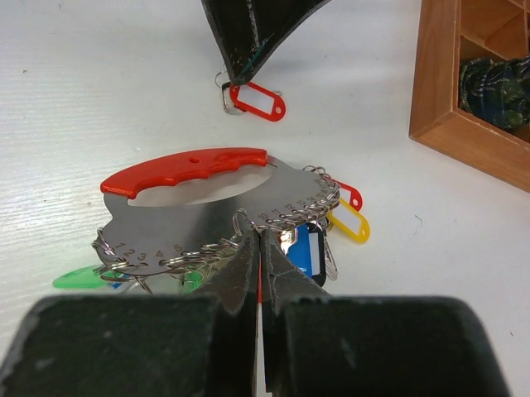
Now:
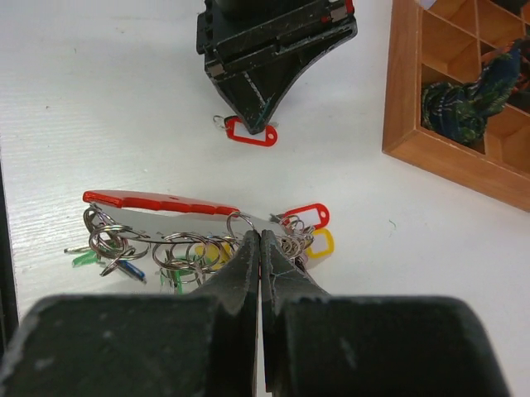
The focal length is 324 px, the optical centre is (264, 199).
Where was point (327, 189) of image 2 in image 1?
[346, 178]
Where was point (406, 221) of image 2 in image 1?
[433, 216]
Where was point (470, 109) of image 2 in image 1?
[519, 89]
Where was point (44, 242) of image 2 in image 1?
[15, 229]
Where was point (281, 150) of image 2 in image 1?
[292, 130]
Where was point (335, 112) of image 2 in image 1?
[358, 91]
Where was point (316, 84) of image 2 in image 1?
[337, 58]
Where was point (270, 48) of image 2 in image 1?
moved
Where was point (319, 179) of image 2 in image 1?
[337, 166]
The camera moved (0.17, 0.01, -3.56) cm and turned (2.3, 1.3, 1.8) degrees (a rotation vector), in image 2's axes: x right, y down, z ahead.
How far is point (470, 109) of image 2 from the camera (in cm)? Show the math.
In image 1: (519, 89)
Lens distortion: small
Corrected for the turn = (519, 89) rotated by (-2.3, -1.3, -1.8) degrees = (501, 97)
Disparity in x = 501 - 470 = 31 px
Pixels from centre = 501 - 264 = 237 px
Depth = (focal length × move right - pixels from centre × move ahead) / disparity = (324 × 0.17 - 237 × (-3.56)) / 31 = (55.08 - (-843.72)) / 31 = 898.8 / 31 = 29.0 cm
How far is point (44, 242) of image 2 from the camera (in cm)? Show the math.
In image 1: (15, 229)
Lens distortion: small
Corrected for the turn = (15, 229) rotated by (-2.3, -1.3, -1.8) degrees = (3, 251)
Disparity in x = 3 - 44 = -41 px
Pixels from centre = 3 - 264 = -261 px
Depth = (focal length × move right - pixels from centre × move ahead) / disparity = (324 × 0.17 - (-261) × (-3.56)) / (-41) = (55.08 - 929.16) / (-41) = -874.08 / (-41) = 21.3 cm
